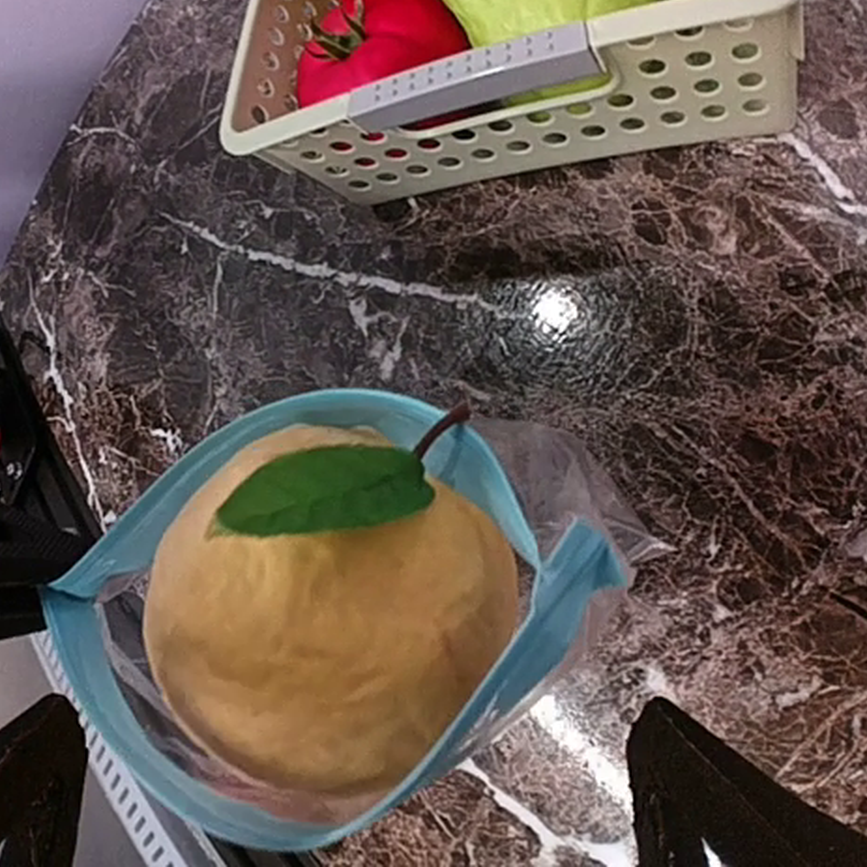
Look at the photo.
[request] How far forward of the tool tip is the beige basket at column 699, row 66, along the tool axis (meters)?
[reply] 0.122 meters forward.
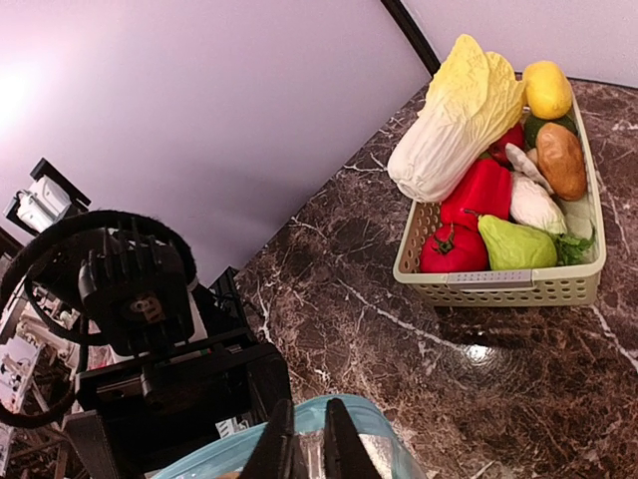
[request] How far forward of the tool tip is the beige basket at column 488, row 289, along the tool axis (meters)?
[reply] 0.172 meters forward.
